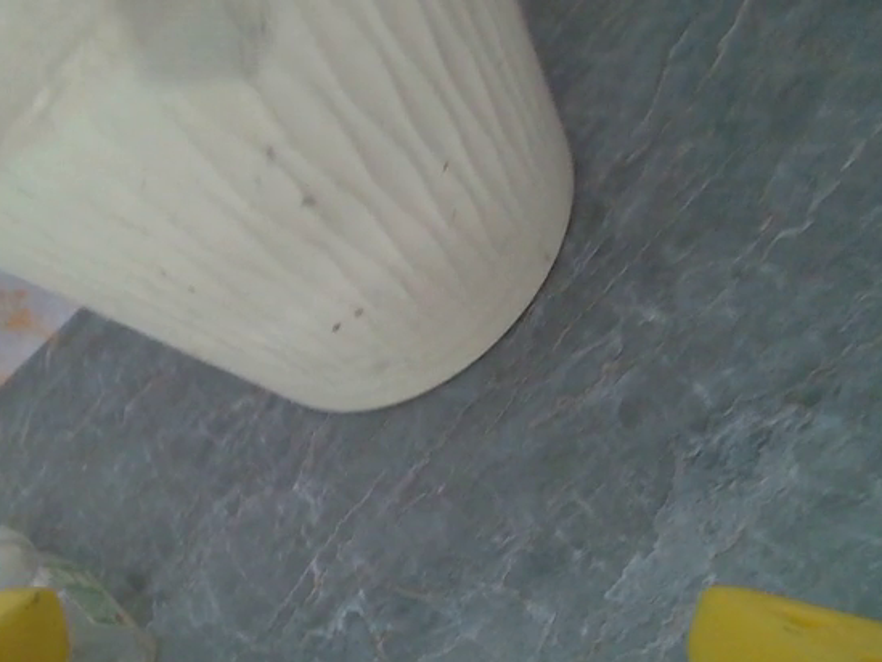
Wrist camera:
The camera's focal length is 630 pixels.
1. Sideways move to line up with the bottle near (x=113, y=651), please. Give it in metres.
left 0.136
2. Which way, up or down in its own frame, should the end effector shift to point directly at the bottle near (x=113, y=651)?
down
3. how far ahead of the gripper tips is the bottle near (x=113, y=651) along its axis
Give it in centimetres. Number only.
16.1
